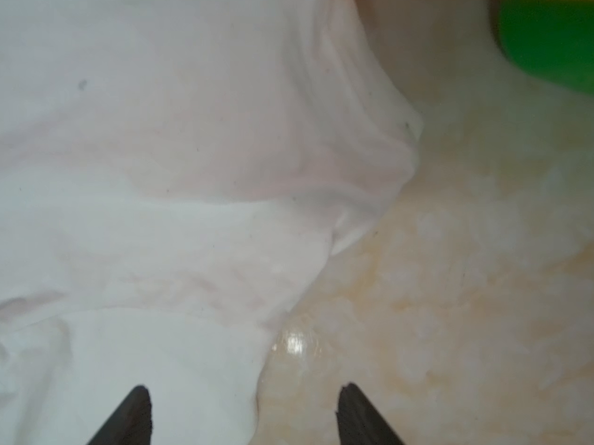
Q: Is the surface at (x=74, y=65) more in the foreground than the surface at (x=434, y=38)? Reply YES or NO.
A: YES
Q: Is the surface at (x=169, y=361) more in the foreground than the surface at (x=79, y=102)? Reply YES or NO.
A: NO
Q: Is the surface at (x=213, y=94) more in the foreground than the surface at (x=360, y=393)? Reply YES or NO.
A: NO
Q: Give me the range from the camera to the surface at (x=42, y=114). Measure in metres.
A: 0.16 m or so.
